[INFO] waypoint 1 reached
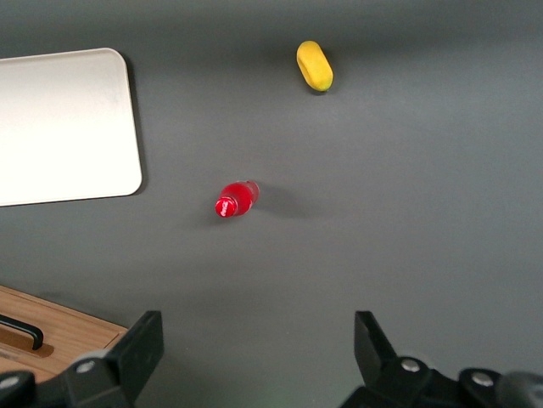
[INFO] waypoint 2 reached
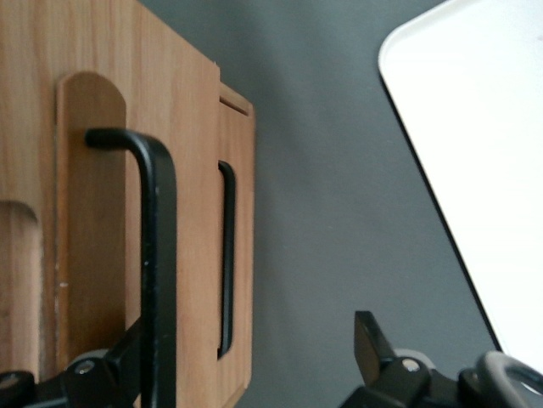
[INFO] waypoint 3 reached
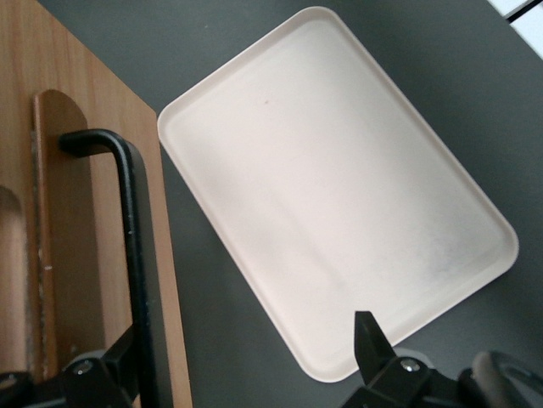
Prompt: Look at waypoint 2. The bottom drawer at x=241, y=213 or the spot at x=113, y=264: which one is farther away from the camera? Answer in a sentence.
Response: Looking at the bottom drawer at x=241, y=213 and the spot at x=113, y=264, the one further back is the bottom drawer at x=241, y=213.

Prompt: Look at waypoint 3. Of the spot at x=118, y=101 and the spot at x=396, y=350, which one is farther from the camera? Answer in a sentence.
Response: Comparing the spot at x=396, y=350 with the spot at x=118, y=101, the object at greater depth is the spot at x=396, y=350.

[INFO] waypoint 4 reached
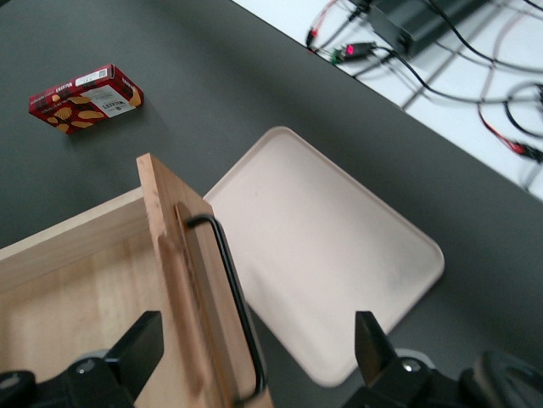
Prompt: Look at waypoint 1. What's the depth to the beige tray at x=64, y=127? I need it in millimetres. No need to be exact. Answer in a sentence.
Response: The distance from the camera to the beige tray at x=64, y=127 comes out to 613 mm.

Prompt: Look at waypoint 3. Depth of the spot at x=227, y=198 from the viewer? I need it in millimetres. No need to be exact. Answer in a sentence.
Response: From the lens, the spot at x=227, y=198 is about 395 mm away.

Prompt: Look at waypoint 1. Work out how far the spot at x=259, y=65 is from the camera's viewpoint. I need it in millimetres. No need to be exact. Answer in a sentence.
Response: As far as I can tell, the spot at x=259, y=65 is 585 mm from the camera.

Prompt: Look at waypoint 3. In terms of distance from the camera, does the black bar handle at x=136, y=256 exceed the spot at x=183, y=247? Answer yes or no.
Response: no

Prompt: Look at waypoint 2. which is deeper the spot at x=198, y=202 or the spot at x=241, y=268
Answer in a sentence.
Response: Of the two, the spot at x=198, y=202 and the spot at x=241, y=268, the farther is the spot at x=241, y=268.

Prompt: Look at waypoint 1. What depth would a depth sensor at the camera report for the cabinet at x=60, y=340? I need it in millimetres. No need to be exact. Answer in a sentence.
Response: As far as I can tell, the cabinet at x=60, y=340 is 584 mm from the camera.

